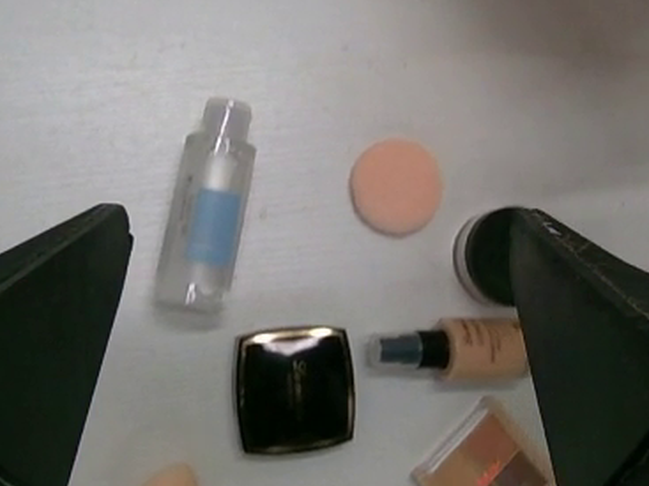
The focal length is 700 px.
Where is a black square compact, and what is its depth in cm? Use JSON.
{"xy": [296, 368], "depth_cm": 38.4}
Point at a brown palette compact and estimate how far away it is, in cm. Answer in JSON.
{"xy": [485, 478], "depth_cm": 40.9}
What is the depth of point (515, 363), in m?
0.404
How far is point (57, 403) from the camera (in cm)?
11.5
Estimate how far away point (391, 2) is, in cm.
47.0
